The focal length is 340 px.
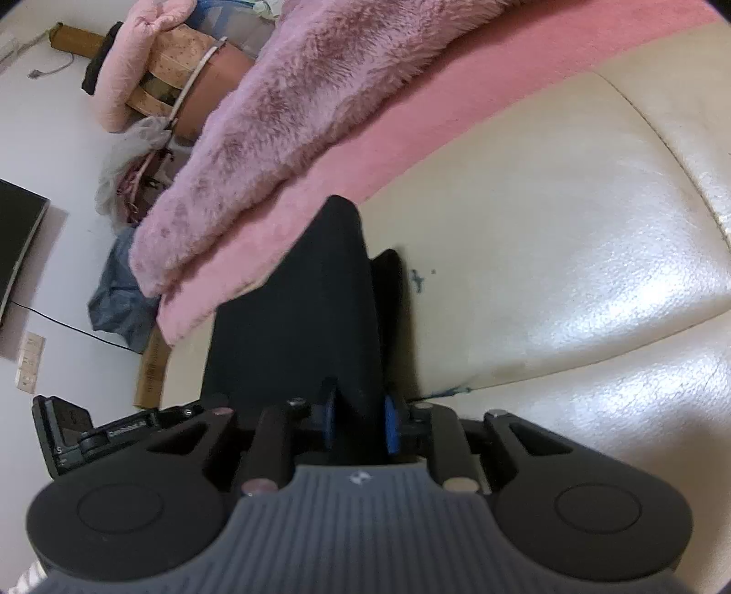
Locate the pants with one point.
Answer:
(315, 311)

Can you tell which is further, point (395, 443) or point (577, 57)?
point (577, 57)

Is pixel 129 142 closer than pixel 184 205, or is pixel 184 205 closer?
pixel 184 205

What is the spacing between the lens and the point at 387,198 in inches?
9.55

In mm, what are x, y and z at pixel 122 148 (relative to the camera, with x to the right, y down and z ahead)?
(-1055, -702, 1098)

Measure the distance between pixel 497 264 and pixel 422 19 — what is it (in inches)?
7.14

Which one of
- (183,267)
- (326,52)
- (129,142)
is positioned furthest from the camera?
(129,142)

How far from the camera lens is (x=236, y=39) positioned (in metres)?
1.403

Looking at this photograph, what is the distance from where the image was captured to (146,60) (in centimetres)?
107.5

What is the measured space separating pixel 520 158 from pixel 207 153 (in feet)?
1.050

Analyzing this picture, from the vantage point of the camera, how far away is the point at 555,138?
0.489ft

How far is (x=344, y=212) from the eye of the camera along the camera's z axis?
0.170 metres

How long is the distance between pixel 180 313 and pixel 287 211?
357 millimetres

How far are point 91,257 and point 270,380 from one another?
158.7 cm

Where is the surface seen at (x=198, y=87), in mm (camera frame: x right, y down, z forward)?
(-824, -1105, 1297)

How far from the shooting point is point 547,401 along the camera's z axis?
0.120 metres

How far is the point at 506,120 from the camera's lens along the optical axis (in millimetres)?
179

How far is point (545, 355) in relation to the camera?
0.127 m
